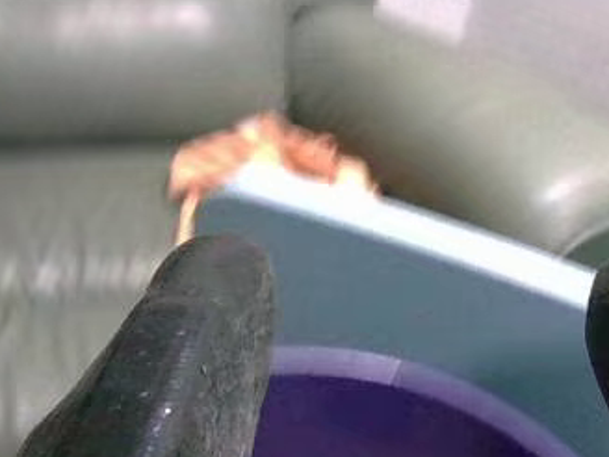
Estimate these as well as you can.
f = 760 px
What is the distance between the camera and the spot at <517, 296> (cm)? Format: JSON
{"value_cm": 40.9}
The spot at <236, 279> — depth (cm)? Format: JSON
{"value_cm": 8.7}
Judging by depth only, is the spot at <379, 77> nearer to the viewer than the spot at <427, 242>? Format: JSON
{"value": false}
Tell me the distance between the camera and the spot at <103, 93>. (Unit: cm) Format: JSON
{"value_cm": 91.6}
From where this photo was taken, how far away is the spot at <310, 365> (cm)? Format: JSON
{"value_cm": 40.8}
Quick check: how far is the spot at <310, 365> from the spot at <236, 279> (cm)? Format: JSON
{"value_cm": 32.8}
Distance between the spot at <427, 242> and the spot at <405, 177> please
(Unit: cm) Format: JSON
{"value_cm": 41.9}
